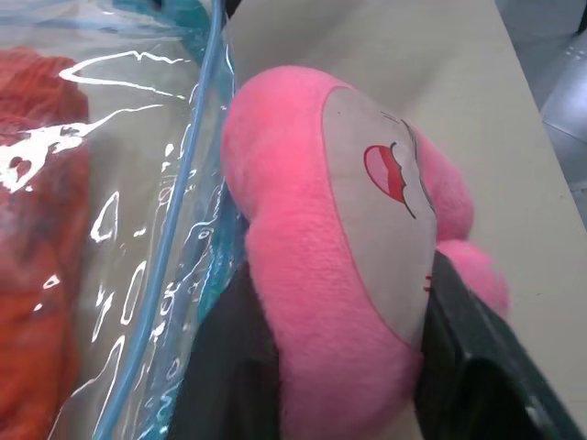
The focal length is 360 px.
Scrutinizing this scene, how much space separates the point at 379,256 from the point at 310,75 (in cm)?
5.2

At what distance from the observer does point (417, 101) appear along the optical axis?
0.605 ft

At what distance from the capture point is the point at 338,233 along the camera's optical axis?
0.062 meters

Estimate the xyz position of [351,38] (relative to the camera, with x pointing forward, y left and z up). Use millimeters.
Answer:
(208, -34, 106)

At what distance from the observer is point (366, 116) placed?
0.284 ft

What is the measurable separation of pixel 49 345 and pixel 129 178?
64mm

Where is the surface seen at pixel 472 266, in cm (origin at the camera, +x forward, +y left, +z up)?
(9.2, -4.6, -1.2)

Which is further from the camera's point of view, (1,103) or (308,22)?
(308,22)

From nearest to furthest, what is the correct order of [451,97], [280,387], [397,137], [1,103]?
[280,387] < [397,137] < [1,103] < [451,97]

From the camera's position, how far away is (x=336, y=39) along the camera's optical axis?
0.678 ft

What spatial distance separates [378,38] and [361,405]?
0.208 meters

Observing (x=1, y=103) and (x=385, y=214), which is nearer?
(x=385, y=214)

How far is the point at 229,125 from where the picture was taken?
0.309 ft

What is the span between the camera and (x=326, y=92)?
8.6 cm

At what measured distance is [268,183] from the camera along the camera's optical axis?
0.239ft

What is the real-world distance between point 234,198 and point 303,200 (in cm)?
2.7

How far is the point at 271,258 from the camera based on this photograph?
64 millimetres

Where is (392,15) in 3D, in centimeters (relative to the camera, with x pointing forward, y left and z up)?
(22.3, -6.2, 12.9)

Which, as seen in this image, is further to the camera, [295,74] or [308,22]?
[308,22]

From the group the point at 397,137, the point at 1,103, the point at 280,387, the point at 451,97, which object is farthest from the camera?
the point at 451,97

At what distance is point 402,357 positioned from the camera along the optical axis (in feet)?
0.199

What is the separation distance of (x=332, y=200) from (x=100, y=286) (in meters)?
0.094
